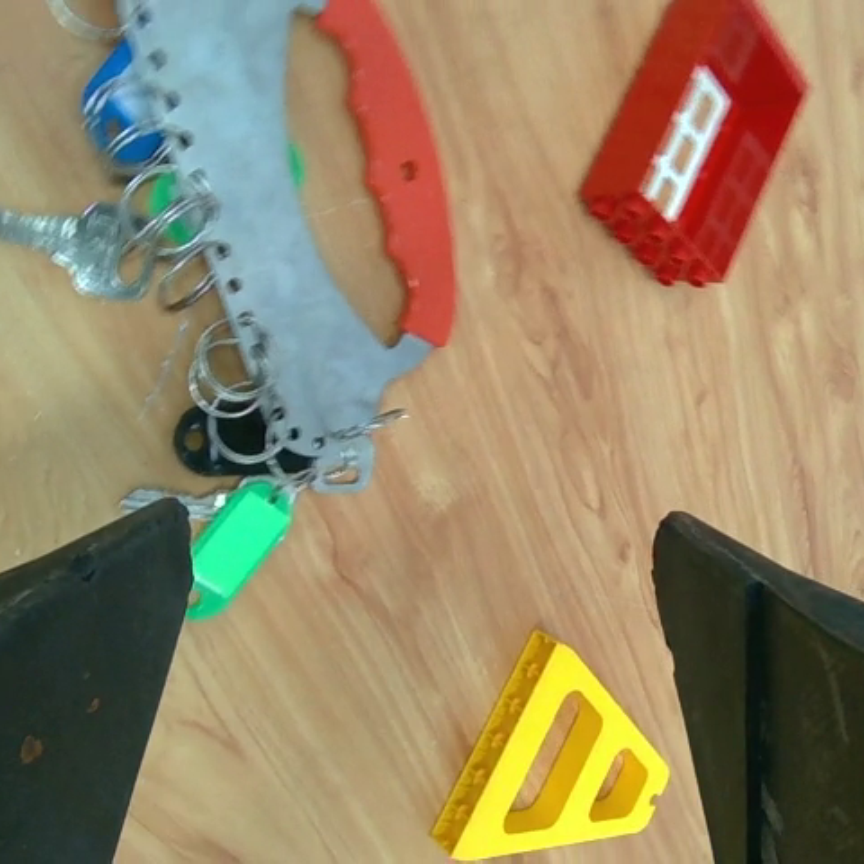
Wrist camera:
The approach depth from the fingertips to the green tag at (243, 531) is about 4.7 cm.
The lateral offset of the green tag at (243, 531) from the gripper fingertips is 5.9 cm left.
